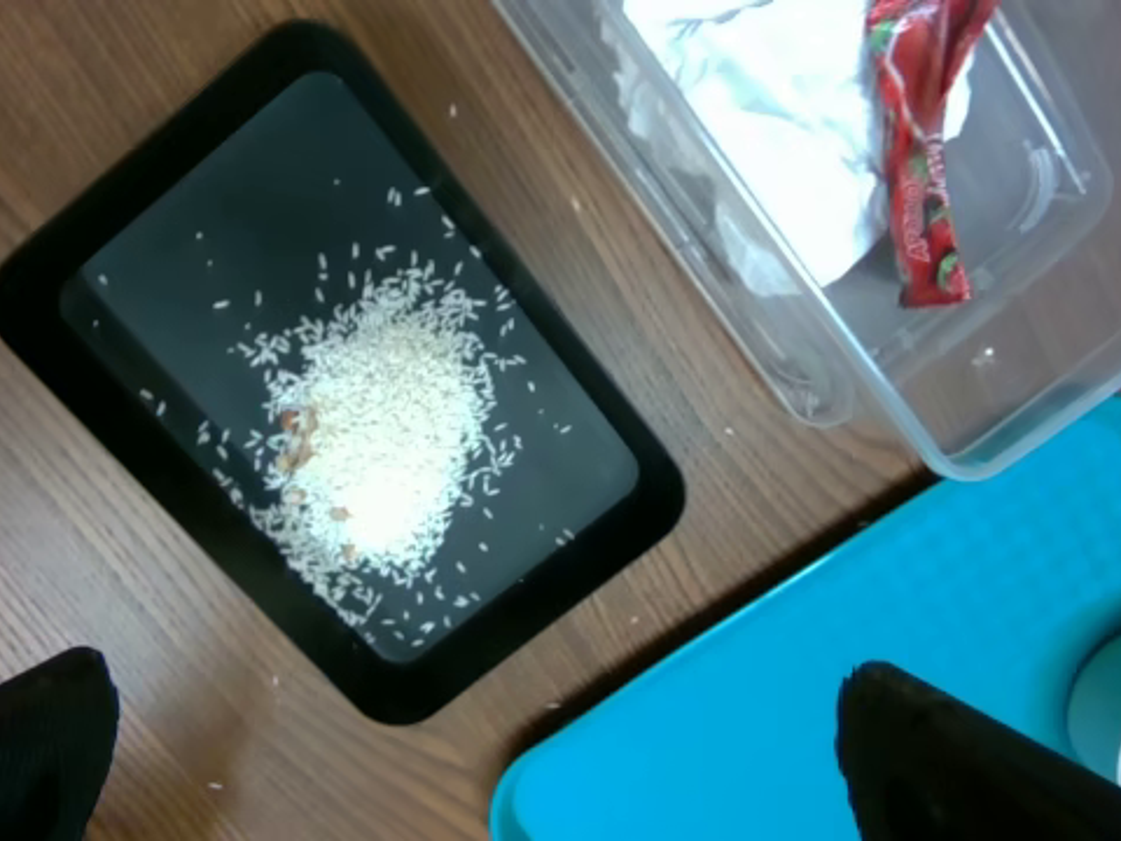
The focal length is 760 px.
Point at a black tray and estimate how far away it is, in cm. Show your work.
Pixel: (195, 223)
Endpoints: (140, 148), (547, 623)
Size in the image = sqrt((547 - 140)^2 + (623 - 148)^2) = 626 px
Real size ≈ 29.6 cm
Distance = focal length * real size / size in the image = 760 * 29.6 / 626 = 35.9 cm
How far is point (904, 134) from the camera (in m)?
0.323
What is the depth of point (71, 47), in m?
0.324
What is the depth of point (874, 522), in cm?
40.1
